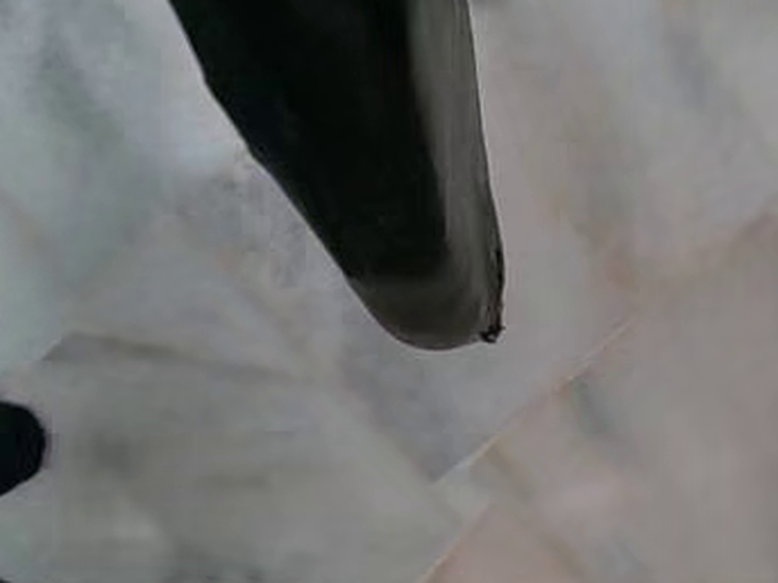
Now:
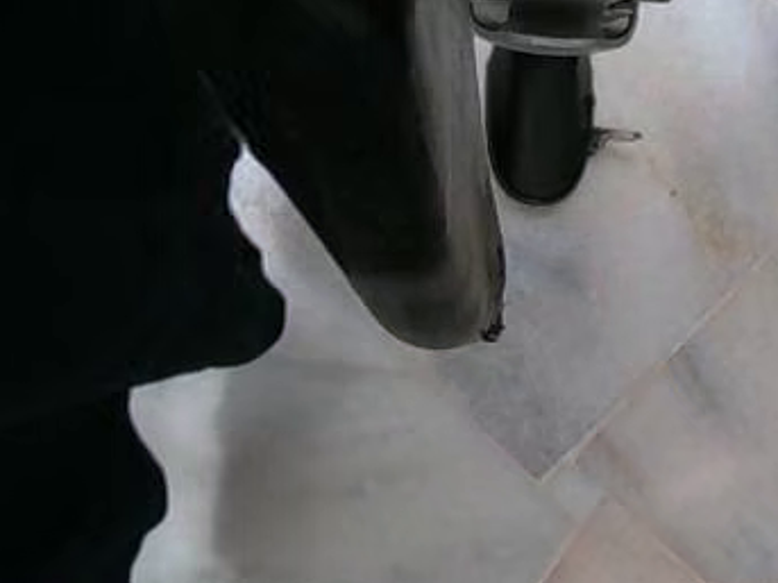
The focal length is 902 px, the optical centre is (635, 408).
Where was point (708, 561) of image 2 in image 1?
[586, 568]
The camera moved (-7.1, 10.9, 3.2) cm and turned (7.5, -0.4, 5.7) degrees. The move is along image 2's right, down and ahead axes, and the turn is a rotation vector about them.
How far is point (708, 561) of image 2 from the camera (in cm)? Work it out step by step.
Match in image 1: (586, 568)
Lens distortion: small
Corrected for the turn = (586, 568) rotated by (-7.5, 0.4, -5.7) degrees = (613, 697)
Shift in y = 697 - 561 = 136 px
Pixels from centre = 697 - 408 = 289 px
Depth = (focal length * move down - pixels from centre * move ahead) / shift = (902 * 10.9 - 289 * 3.2) / 136 = (9831.8 - 924.8) / 136 = 8907 / 136 = 65.5 cm
